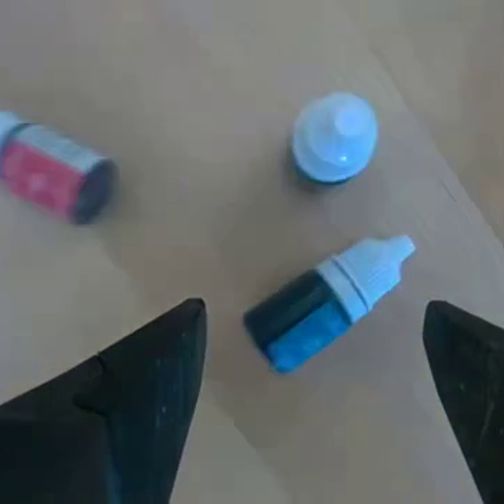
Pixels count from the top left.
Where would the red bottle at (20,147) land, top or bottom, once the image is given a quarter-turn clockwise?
Top
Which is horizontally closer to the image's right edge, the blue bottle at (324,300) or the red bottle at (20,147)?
The blue bottle
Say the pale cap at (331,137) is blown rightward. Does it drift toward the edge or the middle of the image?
The edge
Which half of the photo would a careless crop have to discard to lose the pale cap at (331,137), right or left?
Right
